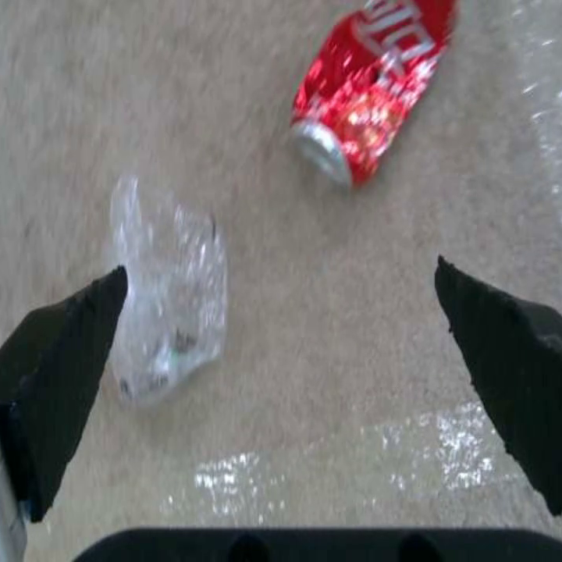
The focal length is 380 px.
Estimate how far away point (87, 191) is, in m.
0.35
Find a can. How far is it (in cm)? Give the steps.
Pixel: (369, 87)
Opposite edges: (322, 45), (416, 103)
Apparent size = sqrt((416 - 322)**2 + (103 - 45)**2) = 110 px
Real size ~ 7.4 cm
Depth = focal length * real size / apparent size = 380 * 7.4 / 110 = 25.6 cm
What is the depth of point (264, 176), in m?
0.31
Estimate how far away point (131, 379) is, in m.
0.32
